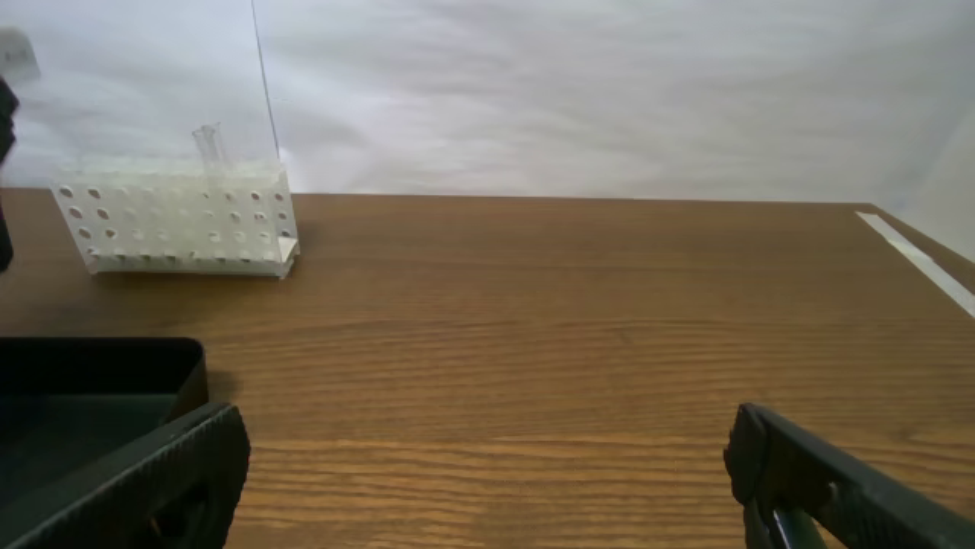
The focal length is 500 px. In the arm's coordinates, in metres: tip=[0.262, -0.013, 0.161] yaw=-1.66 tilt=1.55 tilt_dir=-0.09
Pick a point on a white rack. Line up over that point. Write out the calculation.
White rack: at (174, 226)
Where the gripper would land: below the image
Error right in the image ≈ -0.275 m
Error up in the image ≈ 0.323 m
Image right, in the arm's axes = (cos(yaw), sin(yaw)) = (cos(-1.66), sin(-1.66)) = (-0.089, -0.996)
Image up, in the arm's axes = (-sin(yaw), cos(yaw)) = (0.996, -0.089)
Move = error right × image right + error up × image up = -0.275 × (-0.089, -0.996) + 0.323 × (0.996, -0.089) = (0.346, 0.245) m
Target = tip + move = (0.262, -0.013) + (0.346, 0.245) = (0.608, 0.232) m
Distance to move = √(0.346² + 0.245²) = 0.424 m
Lined up already (within 0.02 m)? 0.424 ≥ 0.02, so no
